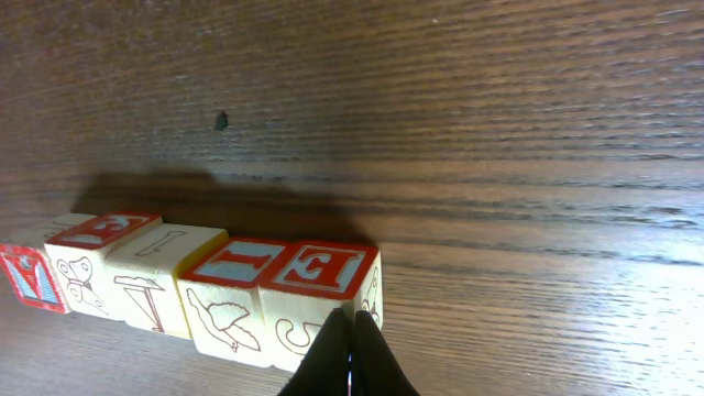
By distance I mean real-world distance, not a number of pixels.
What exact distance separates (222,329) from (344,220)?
0.051 meters

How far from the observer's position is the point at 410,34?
9.3 cm

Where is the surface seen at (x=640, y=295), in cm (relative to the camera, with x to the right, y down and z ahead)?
(8.0, 2.7, 9.7)

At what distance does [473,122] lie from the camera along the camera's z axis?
0.095m

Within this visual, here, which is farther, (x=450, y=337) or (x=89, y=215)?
(x=89, y=215)

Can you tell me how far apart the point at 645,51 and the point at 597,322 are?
7.4 centimetres

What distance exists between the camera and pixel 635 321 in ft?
0.329

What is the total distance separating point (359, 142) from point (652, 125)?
0.073 meters

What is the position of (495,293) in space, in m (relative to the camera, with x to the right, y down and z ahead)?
(0.046, 0.030, 0.111)

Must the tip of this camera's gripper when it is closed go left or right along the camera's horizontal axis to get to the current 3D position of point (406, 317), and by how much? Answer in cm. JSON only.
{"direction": "right", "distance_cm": 2.0}

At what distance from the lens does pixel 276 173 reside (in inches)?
4.77

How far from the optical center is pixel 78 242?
0.127 metres

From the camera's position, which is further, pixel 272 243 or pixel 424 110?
pixel 272 243

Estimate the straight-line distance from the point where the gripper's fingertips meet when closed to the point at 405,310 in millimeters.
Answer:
36

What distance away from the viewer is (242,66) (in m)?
0.111

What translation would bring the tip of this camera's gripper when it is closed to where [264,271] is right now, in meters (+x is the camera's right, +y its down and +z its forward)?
(-0.025, -0.012, 0.014)

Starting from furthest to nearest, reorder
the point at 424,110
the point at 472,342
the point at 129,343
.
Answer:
1. the point at 129,343
2. the point at 472,342
3. the point at 424,110

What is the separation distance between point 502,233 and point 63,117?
0.173 m

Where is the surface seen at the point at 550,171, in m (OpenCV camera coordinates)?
(0.053, -0.007, 0.093)

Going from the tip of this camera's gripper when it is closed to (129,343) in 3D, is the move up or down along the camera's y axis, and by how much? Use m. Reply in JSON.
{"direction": "down", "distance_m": 0.045}

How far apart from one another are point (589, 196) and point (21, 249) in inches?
7.65

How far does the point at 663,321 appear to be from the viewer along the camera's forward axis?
0.320 ft

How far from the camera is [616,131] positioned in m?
0.085

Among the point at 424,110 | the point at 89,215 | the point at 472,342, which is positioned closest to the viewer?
the point at 424,110

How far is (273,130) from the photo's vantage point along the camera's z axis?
116 millimetres

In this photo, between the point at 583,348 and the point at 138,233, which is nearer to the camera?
the point at 583,348

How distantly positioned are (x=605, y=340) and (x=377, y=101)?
97 mm
